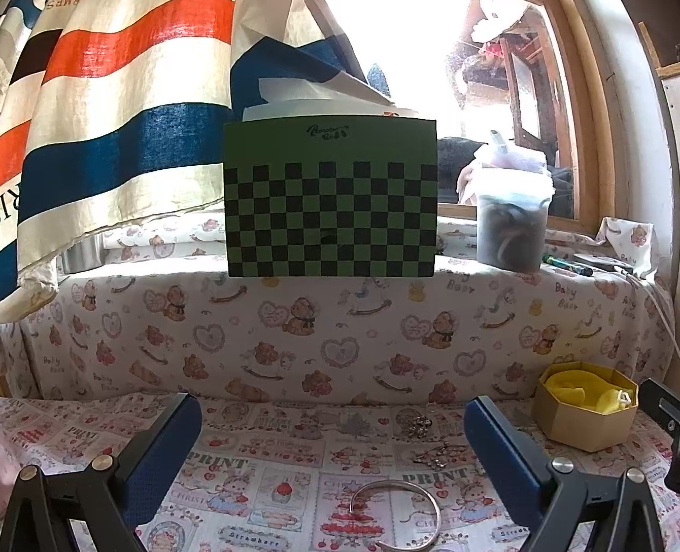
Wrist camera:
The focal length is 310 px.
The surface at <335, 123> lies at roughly 21.9 cm from the camera.
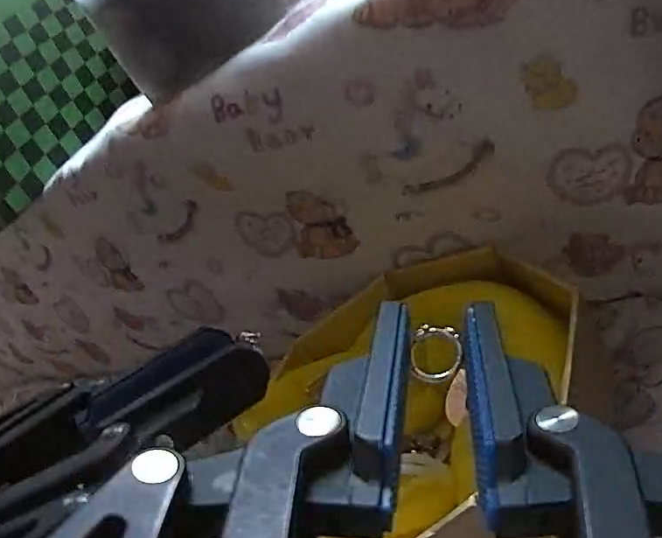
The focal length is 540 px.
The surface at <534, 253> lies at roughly 18.5 cm from the camera.
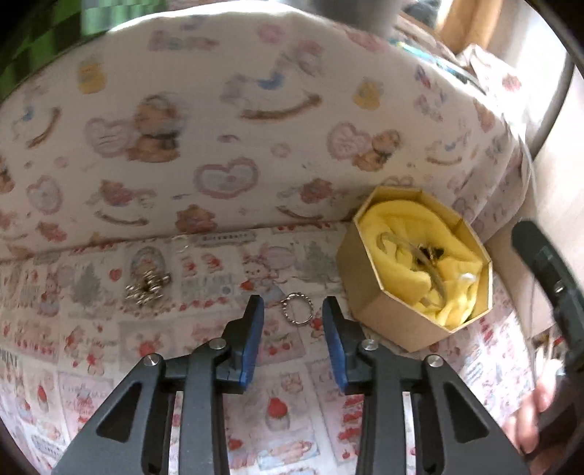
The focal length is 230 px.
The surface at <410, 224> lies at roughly 17.8 cm from the camera.
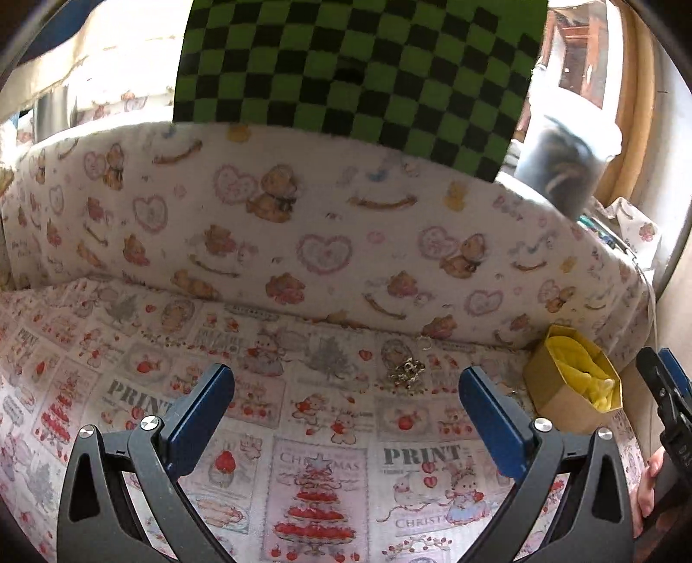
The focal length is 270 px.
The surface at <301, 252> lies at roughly 16.9 cm from the camera.
